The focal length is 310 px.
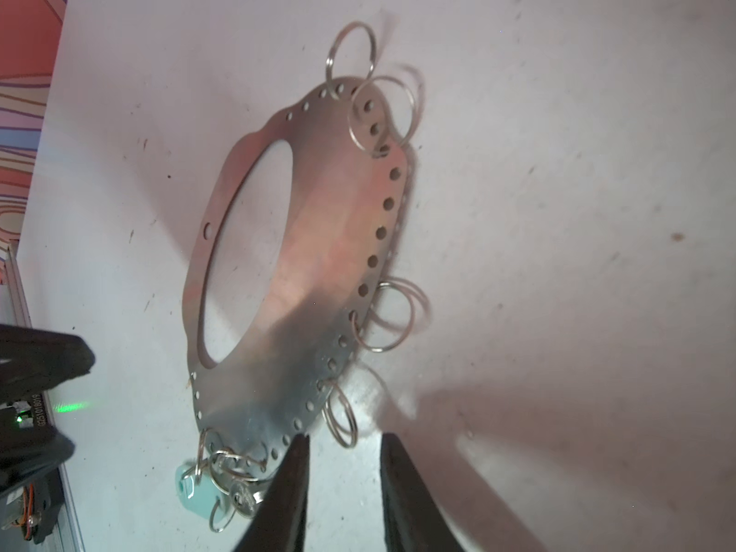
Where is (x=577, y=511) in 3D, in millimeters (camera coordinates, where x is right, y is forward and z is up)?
(52, 82, -55)

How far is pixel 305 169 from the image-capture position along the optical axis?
133 mm

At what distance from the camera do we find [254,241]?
0.15 meters

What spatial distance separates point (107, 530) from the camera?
0.21 m

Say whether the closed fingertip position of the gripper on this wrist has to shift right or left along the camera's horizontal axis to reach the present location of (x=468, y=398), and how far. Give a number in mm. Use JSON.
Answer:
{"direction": "right", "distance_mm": 40}

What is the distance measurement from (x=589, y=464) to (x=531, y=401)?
1.7 centimetres

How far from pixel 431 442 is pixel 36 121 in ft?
2.05

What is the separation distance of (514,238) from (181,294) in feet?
0.58

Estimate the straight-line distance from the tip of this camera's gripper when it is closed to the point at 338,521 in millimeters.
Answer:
43

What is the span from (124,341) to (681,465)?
0.942 feet

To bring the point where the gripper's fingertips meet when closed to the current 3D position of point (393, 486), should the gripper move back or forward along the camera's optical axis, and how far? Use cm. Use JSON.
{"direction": "back", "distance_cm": 2.1}

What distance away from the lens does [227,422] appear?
0.15 metres

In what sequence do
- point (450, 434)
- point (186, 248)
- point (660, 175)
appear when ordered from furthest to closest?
1. point (186, 248)
2. point (450, 434)
3. point (660, 175)

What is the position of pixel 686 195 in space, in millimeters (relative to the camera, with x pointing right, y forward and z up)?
(70, 76, 17)

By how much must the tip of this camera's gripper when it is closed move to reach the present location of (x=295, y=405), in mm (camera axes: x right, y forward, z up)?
(-21, 36, -1)

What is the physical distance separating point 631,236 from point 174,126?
9.25 inches

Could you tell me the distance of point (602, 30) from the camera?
0.277 feet

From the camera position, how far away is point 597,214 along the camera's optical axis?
83 mm

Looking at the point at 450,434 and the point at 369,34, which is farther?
the point at 369,34

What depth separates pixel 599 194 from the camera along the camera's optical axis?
0.08 m

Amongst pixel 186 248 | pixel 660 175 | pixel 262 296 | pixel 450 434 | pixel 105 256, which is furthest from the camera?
pixel 105 256

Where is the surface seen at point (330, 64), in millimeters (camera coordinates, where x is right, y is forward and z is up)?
(-17, 128, 83)

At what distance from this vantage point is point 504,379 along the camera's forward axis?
0.300 feet

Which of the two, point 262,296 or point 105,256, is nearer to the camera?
point 262,296

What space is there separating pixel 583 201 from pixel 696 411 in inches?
1.93

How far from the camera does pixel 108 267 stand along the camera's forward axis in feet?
0.77
